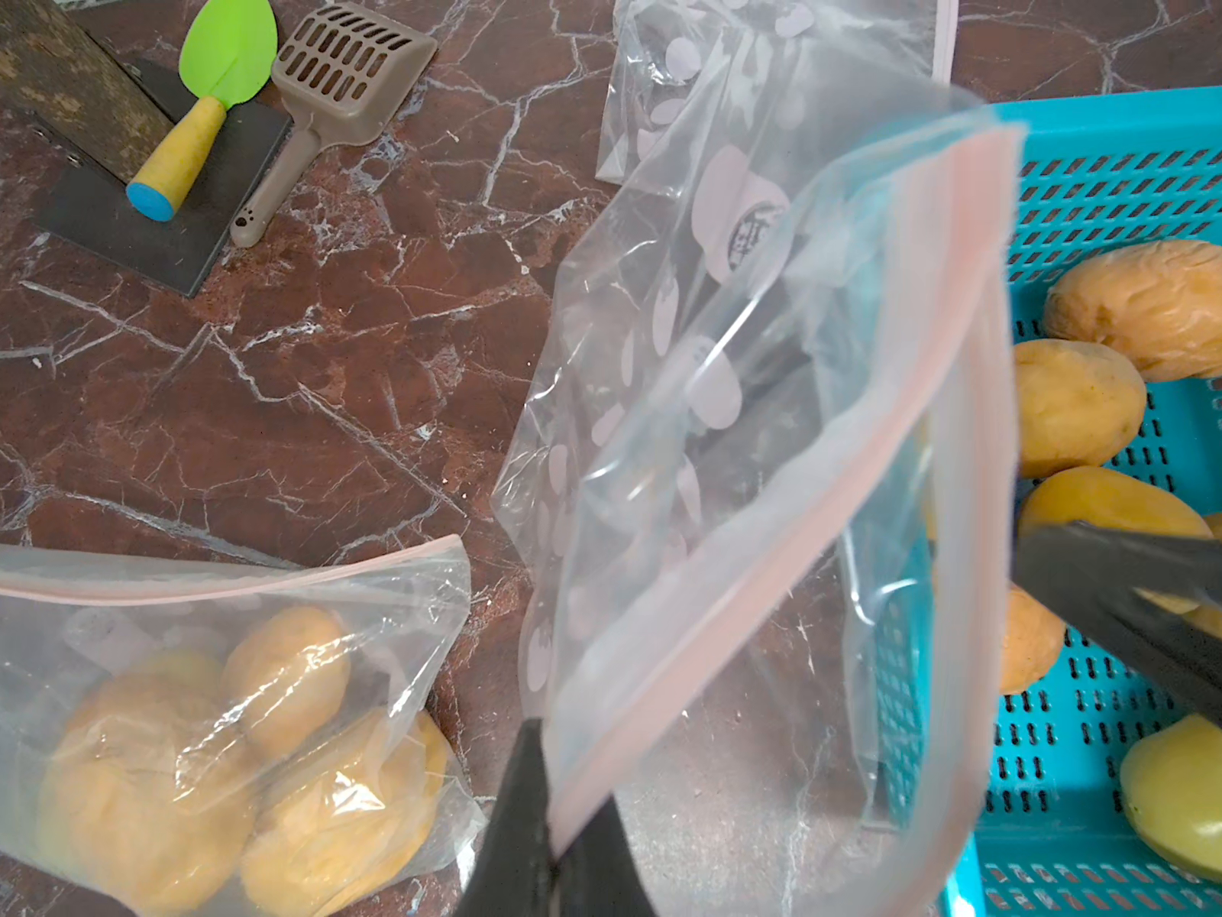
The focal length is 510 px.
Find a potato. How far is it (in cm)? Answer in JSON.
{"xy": [1081, 387], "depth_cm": 24.4}
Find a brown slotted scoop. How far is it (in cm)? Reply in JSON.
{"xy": [353, 59], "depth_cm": 35.3}
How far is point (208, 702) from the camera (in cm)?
19.8
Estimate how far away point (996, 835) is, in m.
0.259
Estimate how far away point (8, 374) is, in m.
0.353
